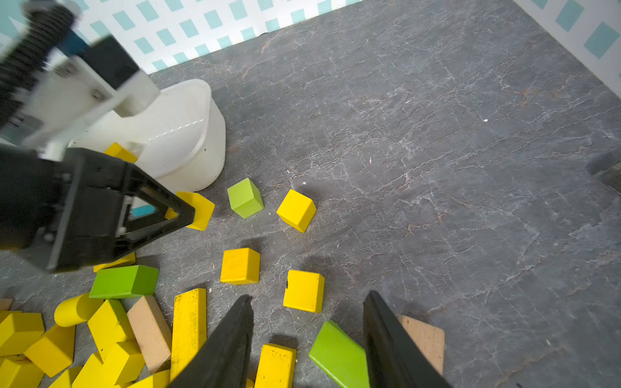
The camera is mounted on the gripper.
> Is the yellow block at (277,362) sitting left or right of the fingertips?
From what I can see, left.
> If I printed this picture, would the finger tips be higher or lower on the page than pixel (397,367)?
The finger tips are higher in the picture.
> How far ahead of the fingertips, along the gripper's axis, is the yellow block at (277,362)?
The yellow block at (277,362) is 4 centimeters ahead.
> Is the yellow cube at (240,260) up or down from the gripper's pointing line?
It's down.
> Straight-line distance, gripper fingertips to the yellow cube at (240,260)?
15 centimeters in a straight line.
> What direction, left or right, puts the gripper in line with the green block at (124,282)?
Easy: left.
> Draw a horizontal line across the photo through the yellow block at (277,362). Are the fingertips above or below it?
In the photo, the fingertips are above the yellow block at (277,362).
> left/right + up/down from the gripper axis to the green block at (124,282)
Go 21 centimeters left and 11 centimeters down.
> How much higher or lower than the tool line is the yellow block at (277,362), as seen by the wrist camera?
I'd say 12 centimeters down.
